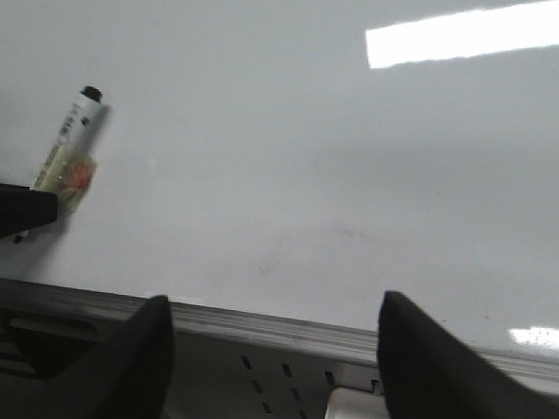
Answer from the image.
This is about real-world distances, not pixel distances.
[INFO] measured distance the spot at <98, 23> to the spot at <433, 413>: 387 mm.
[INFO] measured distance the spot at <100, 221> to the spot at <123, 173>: 41 mm.
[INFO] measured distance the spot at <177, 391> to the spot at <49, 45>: 380 mm.
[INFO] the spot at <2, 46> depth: 411 mm.
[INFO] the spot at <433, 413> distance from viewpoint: 84 mm.
